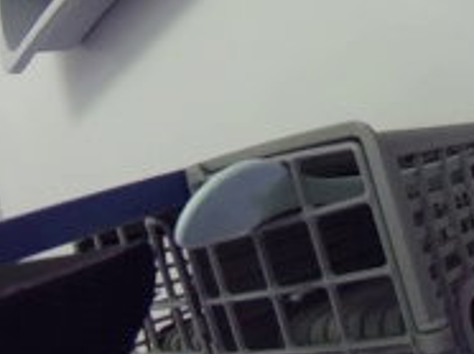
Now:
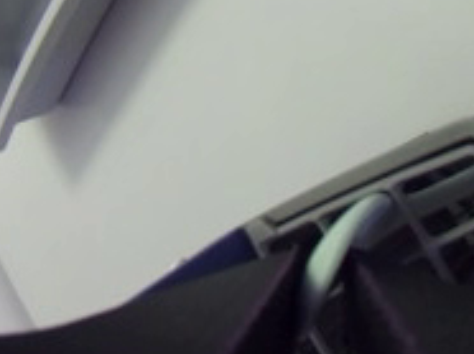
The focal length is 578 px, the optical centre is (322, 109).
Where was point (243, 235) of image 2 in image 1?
[182, 176]
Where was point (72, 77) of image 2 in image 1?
[98, 22]
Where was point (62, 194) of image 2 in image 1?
[63, 123]
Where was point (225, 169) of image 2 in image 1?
[208, 135]
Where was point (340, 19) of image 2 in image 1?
[332, 27]
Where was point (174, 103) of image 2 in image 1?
[179, 67]
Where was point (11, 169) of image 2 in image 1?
[23, 91]
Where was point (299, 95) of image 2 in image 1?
[283, 85]
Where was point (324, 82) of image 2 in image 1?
[307, 79]
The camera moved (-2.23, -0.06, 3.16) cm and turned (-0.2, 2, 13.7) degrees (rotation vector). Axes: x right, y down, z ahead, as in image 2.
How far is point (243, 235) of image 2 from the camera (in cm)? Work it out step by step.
Same point in image 1: (182, 176)
Lens distortion: small
Corrected for the turn = (182, 176) rotated by (0.2, -2, -13.7) degrees = (181, 208)
Disparity in x = 181 - 243 = -62 px
Pixels from centre = 181 - 322 = -141 px
Depth = (focal length * move right - pixels from centre * move ahead) / disparity = (578 * (-2.23) - (-141) * 3.16) / (-62) = (-1288.94 - (-445.56)) / (-62) = -843.38 / (-62) = 13.6 cm
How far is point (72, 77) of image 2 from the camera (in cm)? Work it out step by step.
Same point in image 1: (98, 22)
Lens distortion: too large to triangulate
Depth by eye: about 36.5 cm
